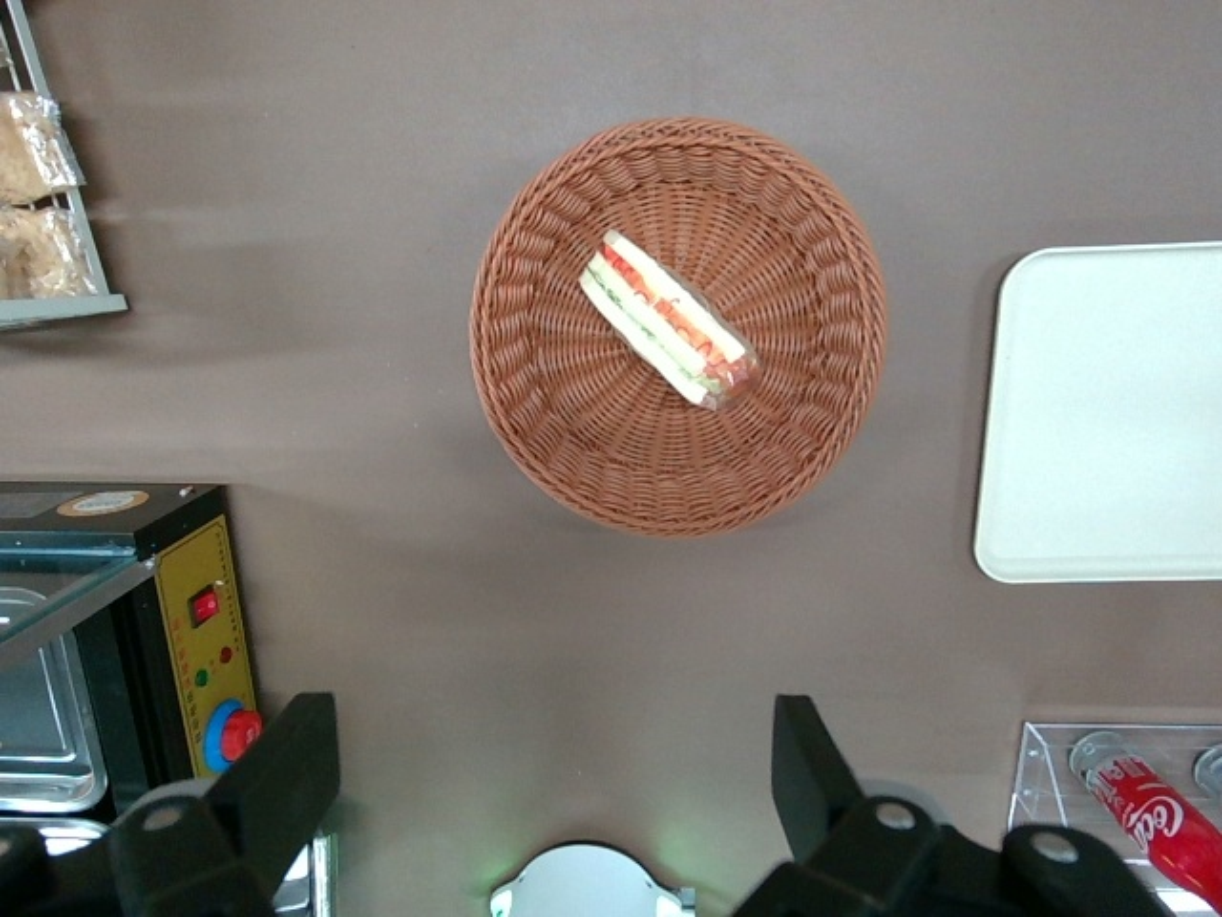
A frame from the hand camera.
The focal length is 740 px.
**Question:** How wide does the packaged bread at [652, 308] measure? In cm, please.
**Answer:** 5.3

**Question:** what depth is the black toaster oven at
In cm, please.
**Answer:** 52.8

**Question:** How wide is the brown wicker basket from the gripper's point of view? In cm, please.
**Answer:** 28.7

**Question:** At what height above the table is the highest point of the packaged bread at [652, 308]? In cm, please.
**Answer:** 13.0

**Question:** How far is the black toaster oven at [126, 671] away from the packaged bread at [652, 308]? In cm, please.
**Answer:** 45.3

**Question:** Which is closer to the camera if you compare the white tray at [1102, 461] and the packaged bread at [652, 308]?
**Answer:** packaged bread

